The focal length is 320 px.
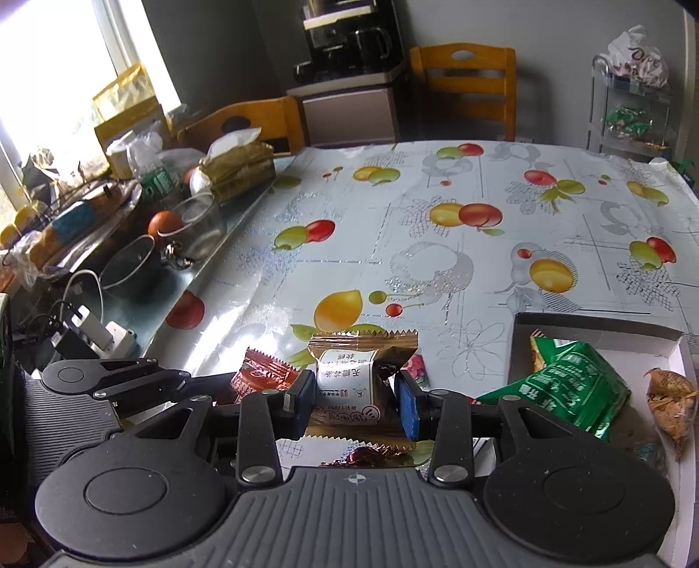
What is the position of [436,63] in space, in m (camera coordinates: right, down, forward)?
(0.321, -0.951, 1.030)

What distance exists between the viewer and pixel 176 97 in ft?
2.798

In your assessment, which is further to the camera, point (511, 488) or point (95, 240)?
point (95, 240)

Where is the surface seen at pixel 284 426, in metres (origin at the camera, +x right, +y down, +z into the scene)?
(-0.022, 0.039, 0.093)

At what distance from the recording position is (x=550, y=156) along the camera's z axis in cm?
48.9

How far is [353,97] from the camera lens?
100.2 cm

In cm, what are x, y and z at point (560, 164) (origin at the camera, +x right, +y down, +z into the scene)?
(36.7, -24.3, 46.5)

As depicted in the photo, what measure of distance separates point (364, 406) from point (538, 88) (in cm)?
150.4

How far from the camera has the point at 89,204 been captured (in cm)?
48.3

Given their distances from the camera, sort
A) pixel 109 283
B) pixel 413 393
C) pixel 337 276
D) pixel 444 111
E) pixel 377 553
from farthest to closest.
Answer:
pixel 444 111 > pixel 109 283 > pixel 337 276 > pixel 413 393 > pixel 377 553

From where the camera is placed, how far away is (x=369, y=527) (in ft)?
0.142

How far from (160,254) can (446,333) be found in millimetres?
473

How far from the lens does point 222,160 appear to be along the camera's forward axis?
530 millimetres

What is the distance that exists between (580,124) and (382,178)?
47.81 inches

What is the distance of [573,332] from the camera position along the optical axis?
0.246 metres

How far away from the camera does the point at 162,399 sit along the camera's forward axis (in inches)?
6.79

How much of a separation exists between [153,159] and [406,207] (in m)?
0.563

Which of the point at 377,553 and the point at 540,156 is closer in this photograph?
the point at 377,553

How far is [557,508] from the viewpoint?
40 millimetres

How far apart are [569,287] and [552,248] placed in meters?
0.065

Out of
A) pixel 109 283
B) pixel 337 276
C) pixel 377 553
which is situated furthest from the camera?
pixel 109 283

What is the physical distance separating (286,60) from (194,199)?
1.233 metres

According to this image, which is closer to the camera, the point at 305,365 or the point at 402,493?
the point at 402,493
